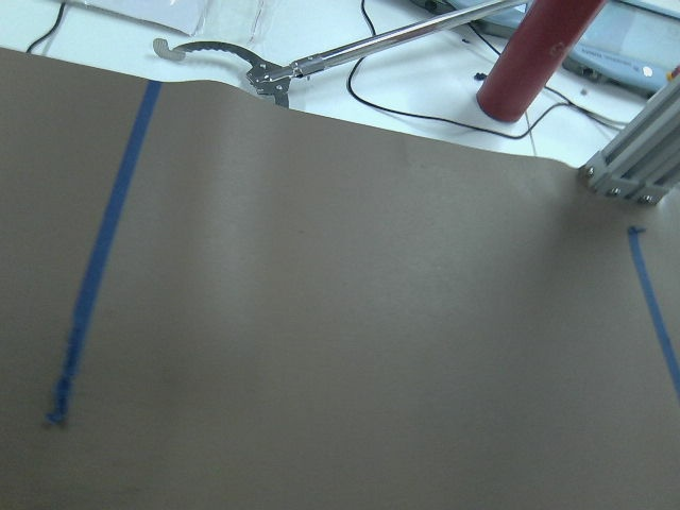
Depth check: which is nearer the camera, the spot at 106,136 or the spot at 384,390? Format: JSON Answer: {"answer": "spot at 384,390"}
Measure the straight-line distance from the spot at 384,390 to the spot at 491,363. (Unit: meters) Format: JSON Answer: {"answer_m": 0.078}
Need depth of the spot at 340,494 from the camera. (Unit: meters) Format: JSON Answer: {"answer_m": 0.269}
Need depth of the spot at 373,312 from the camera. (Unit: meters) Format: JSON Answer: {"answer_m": 0.327}
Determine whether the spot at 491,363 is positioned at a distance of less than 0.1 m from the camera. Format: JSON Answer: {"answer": false}
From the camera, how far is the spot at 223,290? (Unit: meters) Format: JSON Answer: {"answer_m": 0.313}
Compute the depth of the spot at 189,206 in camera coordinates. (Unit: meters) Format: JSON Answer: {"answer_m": 0.337}
